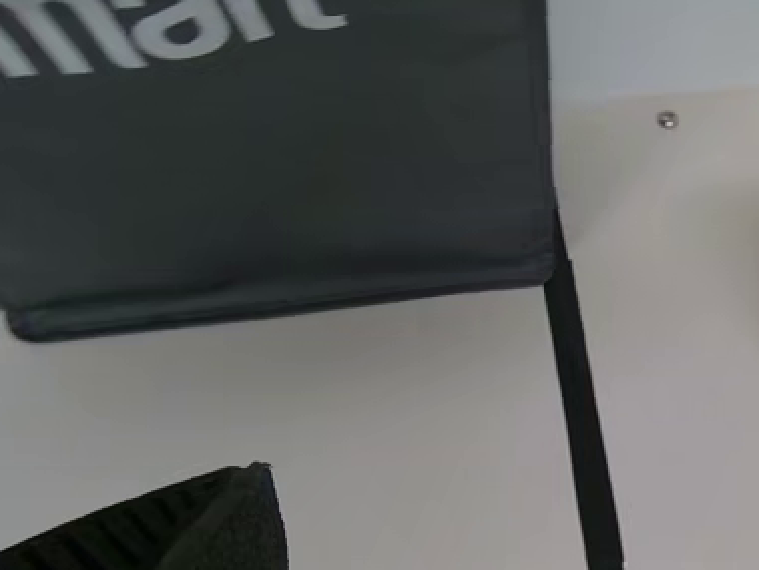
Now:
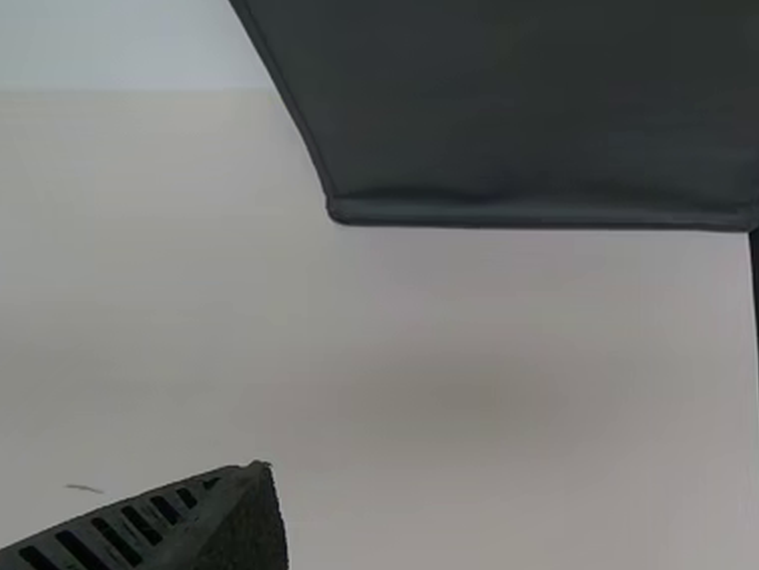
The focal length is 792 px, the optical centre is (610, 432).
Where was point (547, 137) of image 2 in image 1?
[262, 221]
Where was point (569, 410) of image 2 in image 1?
[352, 548]
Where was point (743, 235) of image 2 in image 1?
[537, 288]
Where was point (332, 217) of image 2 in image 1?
[17, 336]
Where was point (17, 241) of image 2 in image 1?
out of view
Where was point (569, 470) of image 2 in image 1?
out of view
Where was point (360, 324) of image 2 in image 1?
[76, 475]
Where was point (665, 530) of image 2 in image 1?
out of view
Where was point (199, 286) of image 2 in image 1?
out of view
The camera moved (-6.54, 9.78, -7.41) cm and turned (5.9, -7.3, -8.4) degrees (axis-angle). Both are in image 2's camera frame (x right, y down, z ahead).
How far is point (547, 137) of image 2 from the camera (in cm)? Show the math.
Match in image 1: (262, 221)
Lens distortion: small
With the camera's turn undone = (262, 221) rotated by (-5.9, 7.3, 8.4) degrees = (409, 275)
Parallax in x = 409 - 547 = -138 px
Pixels from centre = 409 - 610 = -201 px
Depth = (focal length * move right - pixels from centre * move ahead) / parallax = (792 * (-6.54) - (-201) * (-7.41)) / (-138) = (-5179.68 - 1489.41) / (-138) = -6669.09 / (-138) = 48.3 cm
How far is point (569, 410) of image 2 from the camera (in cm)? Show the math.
Match in image 1: (352, 548)
Lens distortion: small
With the camera's turn undone = (352, 548) rotated by (-5.9, 7.3, 8.4) degrees = (436, 596)
Parallax in y = 596 - 410 = 186 px
Pixels from centre = 596 - 432 = 164 px
Depth = (focal length * move down - pixels from centre * move ahead) / parallax = (792 * 9.78 - 164 * (-7.41)) / 186 = (7745.76 - (-1215.24)) / 186 = 8961 / 186 = 48.2 cm
